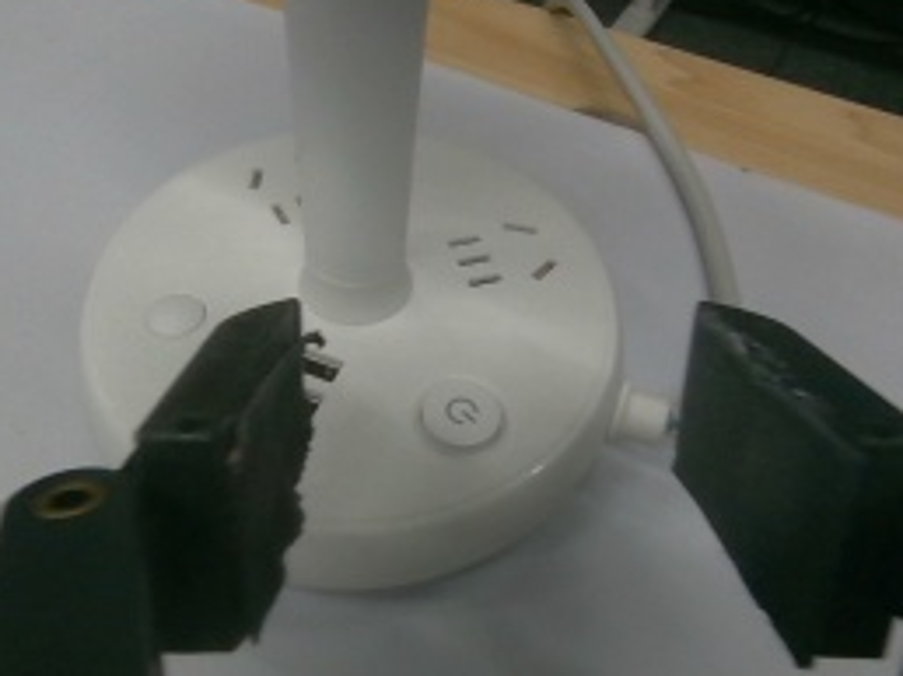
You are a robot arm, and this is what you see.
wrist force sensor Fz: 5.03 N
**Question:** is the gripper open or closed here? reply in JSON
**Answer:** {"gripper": "open"}

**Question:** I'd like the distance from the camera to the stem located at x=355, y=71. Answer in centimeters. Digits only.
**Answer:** 11.8

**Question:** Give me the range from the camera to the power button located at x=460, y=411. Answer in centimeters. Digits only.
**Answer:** 14.7

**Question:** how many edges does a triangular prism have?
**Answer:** A triangular prism has 9 edges.

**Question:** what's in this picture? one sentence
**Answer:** A gripper's dark fingers are in front of a round white device with socket slots, a power-symbol button and a central post, sitting on a white surface with a cable nearby.

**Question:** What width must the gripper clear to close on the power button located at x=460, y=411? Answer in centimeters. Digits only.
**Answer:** 1.5

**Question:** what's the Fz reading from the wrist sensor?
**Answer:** The wrist force sensor reads 5.03 N on Fz.

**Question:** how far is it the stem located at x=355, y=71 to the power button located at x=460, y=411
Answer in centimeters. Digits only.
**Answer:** 6.6

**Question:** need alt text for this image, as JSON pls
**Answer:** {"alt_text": "Two dark gripper fingers in front of a round white base with outlets, buttons and an upright white post"}

